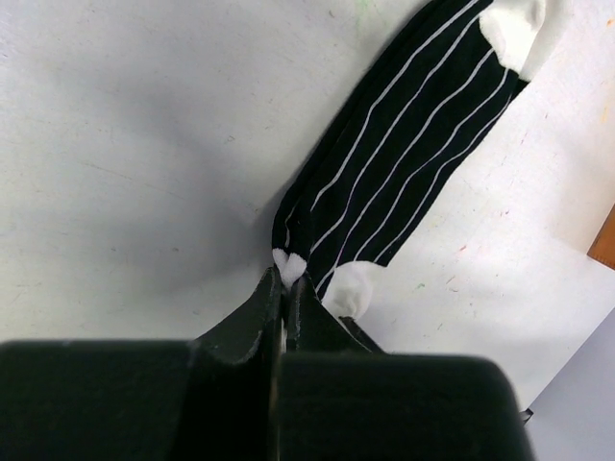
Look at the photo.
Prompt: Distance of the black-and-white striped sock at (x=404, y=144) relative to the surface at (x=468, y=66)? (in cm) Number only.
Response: 4.3

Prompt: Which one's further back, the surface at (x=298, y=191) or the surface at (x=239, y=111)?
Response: surface at (x=298, y=191)

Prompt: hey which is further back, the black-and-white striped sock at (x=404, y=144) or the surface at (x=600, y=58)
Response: surface at (x=600, y=58)

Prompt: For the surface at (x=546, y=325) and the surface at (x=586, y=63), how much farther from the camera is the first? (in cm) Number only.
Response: 22.8

